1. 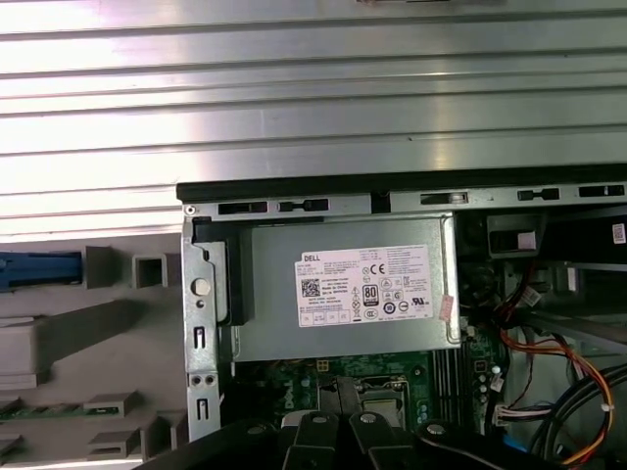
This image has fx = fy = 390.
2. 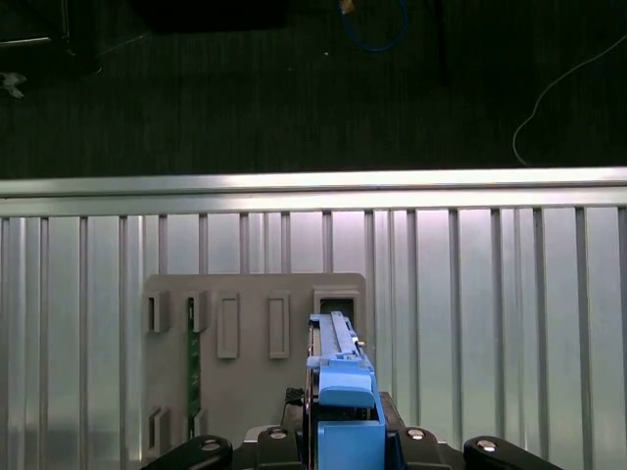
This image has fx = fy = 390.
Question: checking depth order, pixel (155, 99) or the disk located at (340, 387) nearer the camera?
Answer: the disk located at (340, 387)

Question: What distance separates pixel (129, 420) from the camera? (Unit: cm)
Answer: about 36.8 cm

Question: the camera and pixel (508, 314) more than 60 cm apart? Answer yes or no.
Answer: no

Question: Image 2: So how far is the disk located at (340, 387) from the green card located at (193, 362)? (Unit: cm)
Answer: about 26.9 cm

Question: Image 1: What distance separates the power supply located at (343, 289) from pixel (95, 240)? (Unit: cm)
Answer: about 27.6 cm

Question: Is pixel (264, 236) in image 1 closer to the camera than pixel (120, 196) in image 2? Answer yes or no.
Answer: yes

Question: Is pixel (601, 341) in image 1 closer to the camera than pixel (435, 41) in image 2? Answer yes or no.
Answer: yes

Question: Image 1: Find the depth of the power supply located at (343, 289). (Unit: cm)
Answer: about 22.2 cm

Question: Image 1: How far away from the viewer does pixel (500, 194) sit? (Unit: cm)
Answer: about 21.6 cm

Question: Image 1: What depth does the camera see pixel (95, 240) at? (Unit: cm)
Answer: about 37.3 cm

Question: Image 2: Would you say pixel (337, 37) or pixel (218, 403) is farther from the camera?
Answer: pixel (337, 37)

